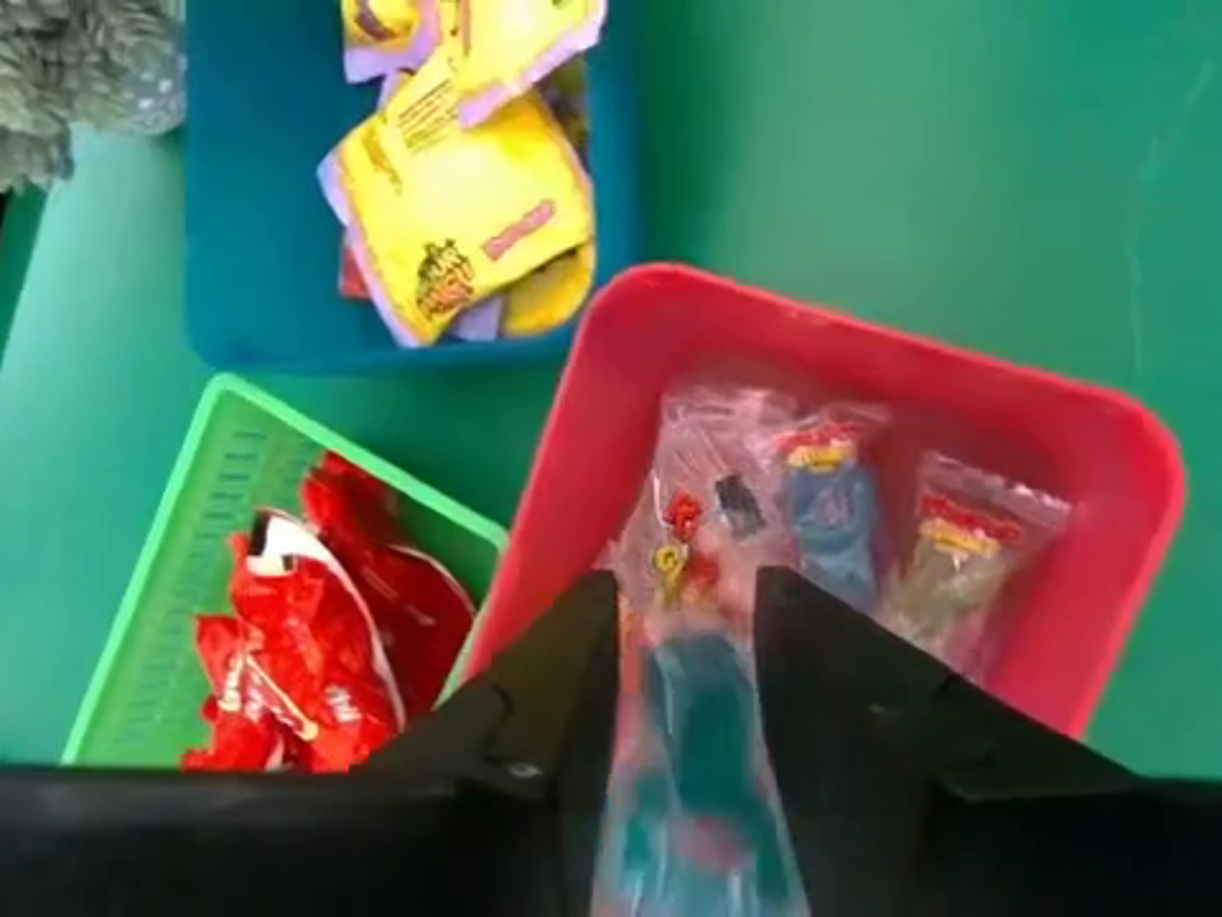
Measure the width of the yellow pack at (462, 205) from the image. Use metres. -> 0.078m
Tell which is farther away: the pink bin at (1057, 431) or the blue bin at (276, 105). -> the blue bin
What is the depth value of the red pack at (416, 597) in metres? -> 0.253m
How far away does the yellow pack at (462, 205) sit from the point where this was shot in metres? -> 0.247m
